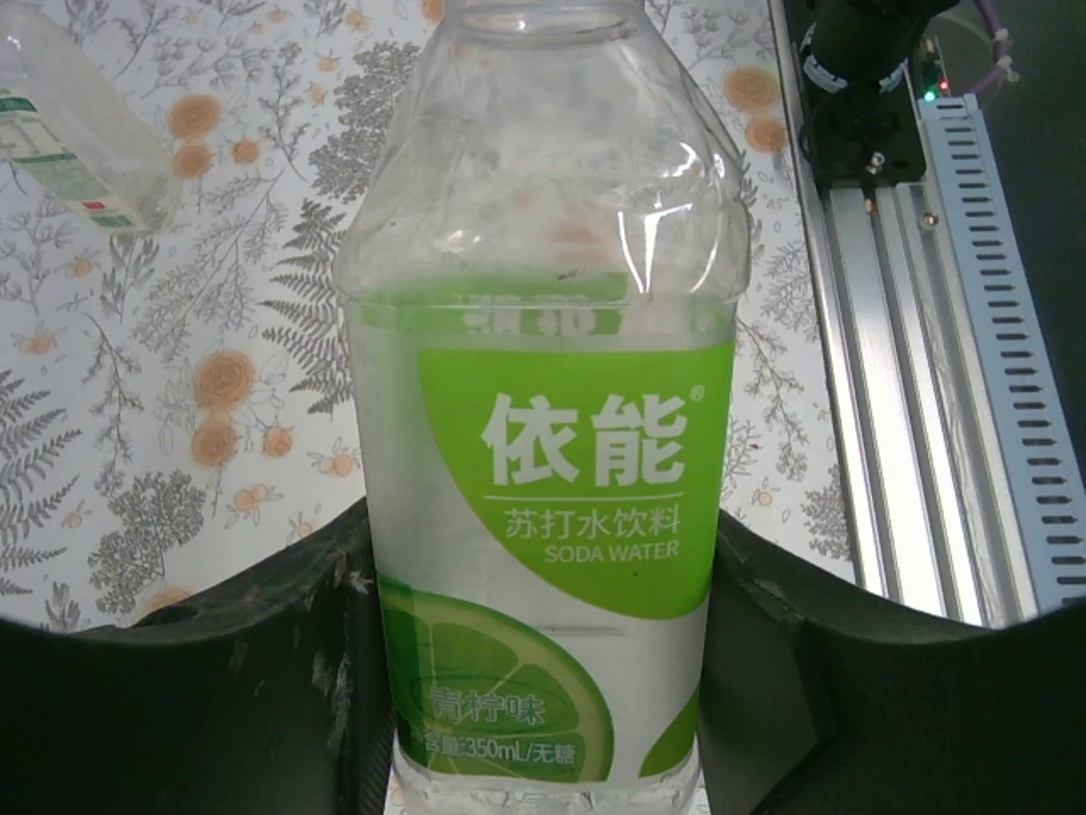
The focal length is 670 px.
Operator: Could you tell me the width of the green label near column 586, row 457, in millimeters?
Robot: 35 mm
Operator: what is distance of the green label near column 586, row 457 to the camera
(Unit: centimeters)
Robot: 8.4 cm
